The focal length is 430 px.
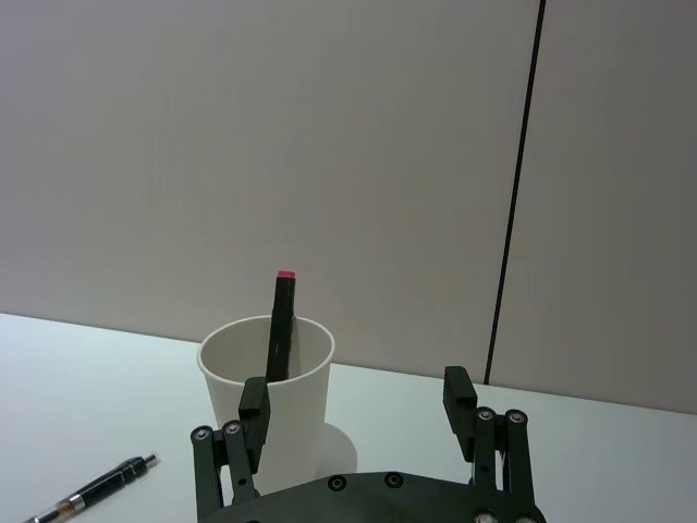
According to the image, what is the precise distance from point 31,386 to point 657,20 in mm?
618

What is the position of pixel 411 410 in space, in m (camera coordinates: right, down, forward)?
(0.060, 0.137, 0.394)

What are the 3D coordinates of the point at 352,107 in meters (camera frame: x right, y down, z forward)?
(0.006, -0.133, 0.369)

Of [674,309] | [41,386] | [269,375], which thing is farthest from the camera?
[41,386]

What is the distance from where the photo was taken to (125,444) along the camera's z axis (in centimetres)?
35.2

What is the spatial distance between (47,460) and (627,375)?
0.508 meters

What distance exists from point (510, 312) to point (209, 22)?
1.232ft

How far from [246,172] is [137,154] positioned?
0.119m

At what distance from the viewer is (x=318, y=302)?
0.445 meters

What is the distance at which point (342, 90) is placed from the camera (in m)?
0.366

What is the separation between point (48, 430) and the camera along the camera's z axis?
0.366 metres

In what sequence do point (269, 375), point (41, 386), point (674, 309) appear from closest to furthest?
point (269, 375) < point (674, 309) < point (41, 386)

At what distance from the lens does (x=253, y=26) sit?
36.3cm

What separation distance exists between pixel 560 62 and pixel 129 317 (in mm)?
509

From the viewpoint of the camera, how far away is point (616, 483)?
31.0 centimetres

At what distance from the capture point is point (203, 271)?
463 mm

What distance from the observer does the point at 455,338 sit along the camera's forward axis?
42.4 centimetres

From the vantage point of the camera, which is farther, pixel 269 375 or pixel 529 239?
pixel 529 239

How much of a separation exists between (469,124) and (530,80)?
0.182ft

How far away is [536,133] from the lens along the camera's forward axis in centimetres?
34.5

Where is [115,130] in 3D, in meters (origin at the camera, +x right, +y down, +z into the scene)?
(-0.230, -0.132, 0.426)

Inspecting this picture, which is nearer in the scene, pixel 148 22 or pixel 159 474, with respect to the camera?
pixel 159 474
